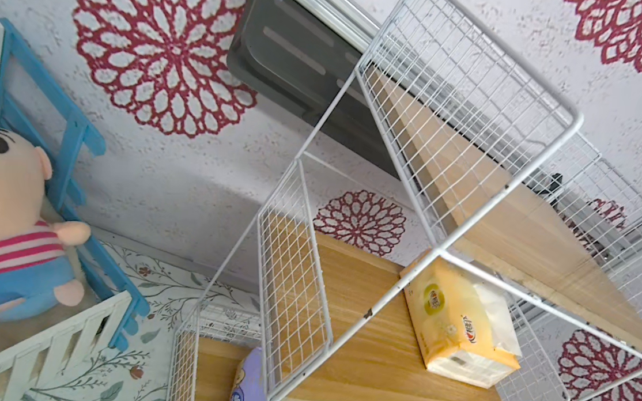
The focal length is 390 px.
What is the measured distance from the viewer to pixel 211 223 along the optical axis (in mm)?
623

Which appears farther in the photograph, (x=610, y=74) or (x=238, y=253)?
(x=238, y=253)

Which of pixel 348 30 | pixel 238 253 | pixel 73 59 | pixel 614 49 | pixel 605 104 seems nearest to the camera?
pixel 348 30

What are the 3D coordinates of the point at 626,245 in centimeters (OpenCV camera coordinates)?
(58.3, 8.4, 72.0)

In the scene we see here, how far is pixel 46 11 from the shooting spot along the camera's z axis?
17.07 inches

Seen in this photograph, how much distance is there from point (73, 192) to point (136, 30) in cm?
18.1

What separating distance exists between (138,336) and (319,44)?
39.9 cm

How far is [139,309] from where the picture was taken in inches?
16.77

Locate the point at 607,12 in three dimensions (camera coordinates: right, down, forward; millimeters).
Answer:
(335, -201, 470)

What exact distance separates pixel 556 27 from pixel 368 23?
9.10 inches

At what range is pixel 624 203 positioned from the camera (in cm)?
66.7

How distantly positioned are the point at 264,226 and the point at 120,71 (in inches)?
9.99

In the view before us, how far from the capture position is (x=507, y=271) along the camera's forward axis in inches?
8.29

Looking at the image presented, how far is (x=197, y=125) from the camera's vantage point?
52.9 centimetres

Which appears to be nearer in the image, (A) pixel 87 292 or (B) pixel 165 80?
(A) pixel 87 292

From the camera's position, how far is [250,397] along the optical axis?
0.46 meters

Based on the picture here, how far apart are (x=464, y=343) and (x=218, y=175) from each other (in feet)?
1.30

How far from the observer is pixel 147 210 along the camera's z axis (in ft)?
1.95

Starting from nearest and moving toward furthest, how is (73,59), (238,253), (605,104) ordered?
1. (73,59)
2. (605,104)
3. (238,253)

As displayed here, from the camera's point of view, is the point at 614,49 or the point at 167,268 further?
the point at 167,268

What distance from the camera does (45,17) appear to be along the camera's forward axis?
1.430 feet

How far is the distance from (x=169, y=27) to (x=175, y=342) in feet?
1.19

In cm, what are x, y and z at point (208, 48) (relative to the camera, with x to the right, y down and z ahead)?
(-13.1, -16.1, 47.4)
